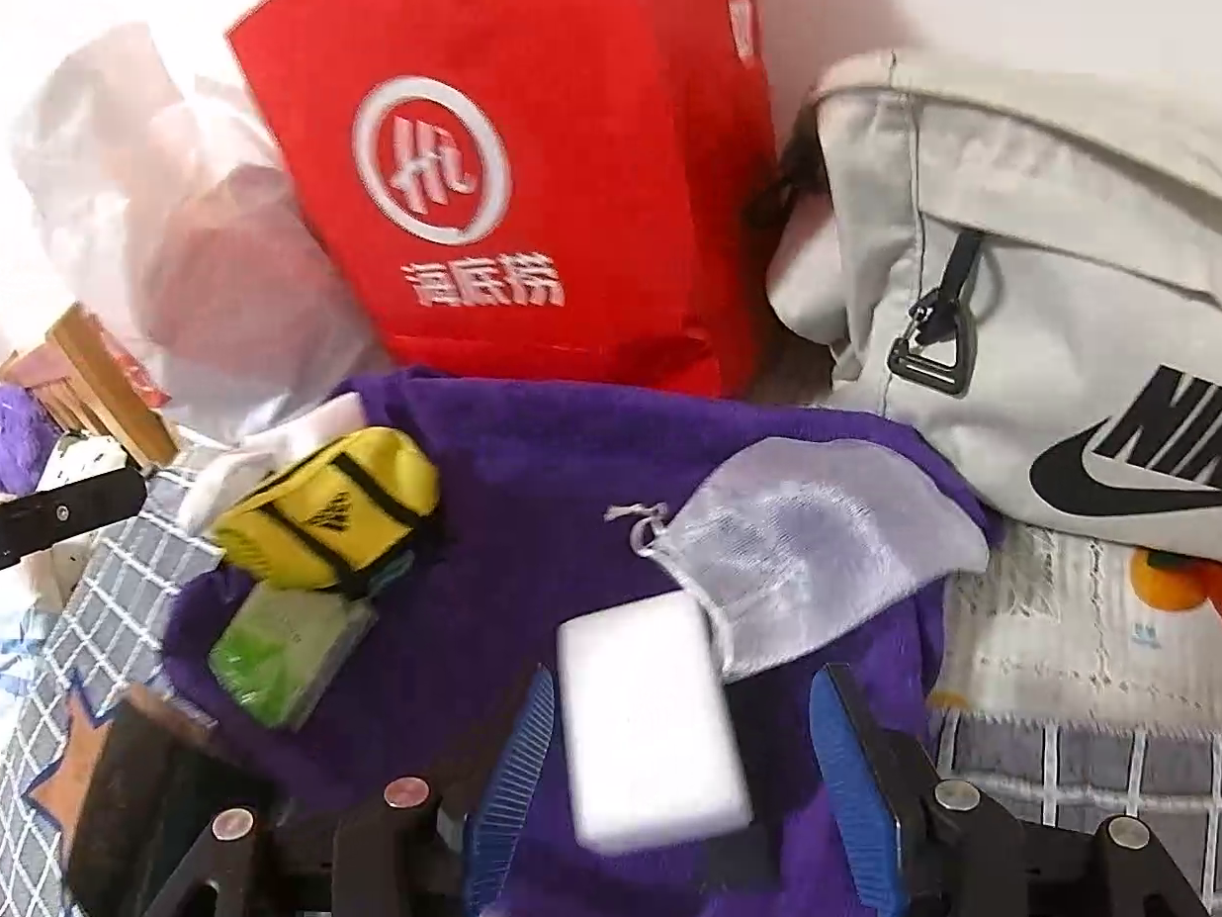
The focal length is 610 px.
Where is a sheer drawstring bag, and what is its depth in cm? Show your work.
Pixel: (809, 541)
Edge pixels: (689, 593), (930, 477)
Apparent span = sqrt((930 - 689)**2 + (593 - 477)**2) = 267 px
Physical span ~ 9.3 cm
Distance from the camera = focal length * physical span / apparent span = 610 * 9.3 / 267 = 21.2 cm
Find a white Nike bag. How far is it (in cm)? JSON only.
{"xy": [1115, 343], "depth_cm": 16.2}
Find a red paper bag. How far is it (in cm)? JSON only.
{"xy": [552, 145], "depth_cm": 19.3}
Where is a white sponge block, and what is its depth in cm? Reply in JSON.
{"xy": [651, 729], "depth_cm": 17.8}
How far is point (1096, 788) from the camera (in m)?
0.17
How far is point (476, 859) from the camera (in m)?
0.07
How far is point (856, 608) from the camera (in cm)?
17.8
